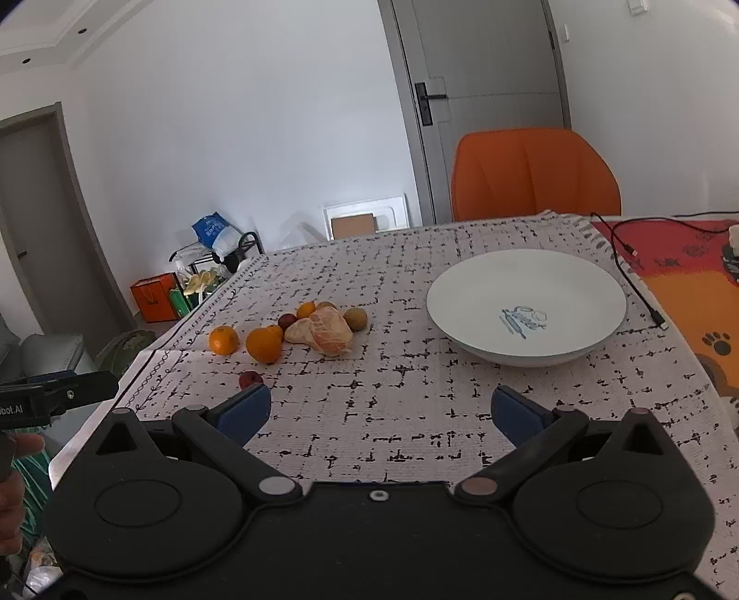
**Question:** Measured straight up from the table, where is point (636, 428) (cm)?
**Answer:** 14.0

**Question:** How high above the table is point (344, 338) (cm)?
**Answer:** 2.1

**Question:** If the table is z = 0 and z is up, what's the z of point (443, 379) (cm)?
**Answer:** 0.0

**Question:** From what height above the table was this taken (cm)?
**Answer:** 21.4

